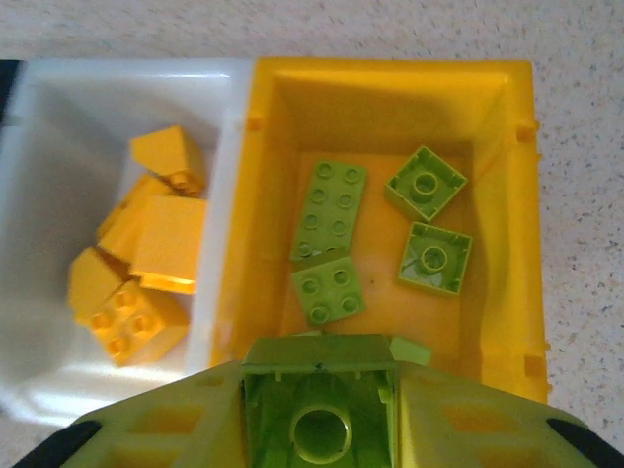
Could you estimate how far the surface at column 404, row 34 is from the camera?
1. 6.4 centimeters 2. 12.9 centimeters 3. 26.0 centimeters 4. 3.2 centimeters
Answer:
3
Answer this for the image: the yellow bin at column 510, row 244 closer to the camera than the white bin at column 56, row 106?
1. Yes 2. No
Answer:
1
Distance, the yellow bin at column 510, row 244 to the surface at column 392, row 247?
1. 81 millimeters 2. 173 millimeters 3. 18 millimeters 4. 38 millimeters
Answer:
1
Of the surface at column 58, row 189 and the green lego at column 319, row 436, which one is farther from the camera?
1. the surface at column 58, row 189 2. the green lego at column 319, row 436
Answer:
1
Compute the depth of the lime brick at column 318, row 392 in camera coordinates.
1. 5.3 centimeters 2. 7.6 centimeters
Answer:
2
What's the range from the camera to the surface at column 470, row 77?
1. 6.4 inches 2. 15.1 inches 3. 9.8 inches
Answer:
1
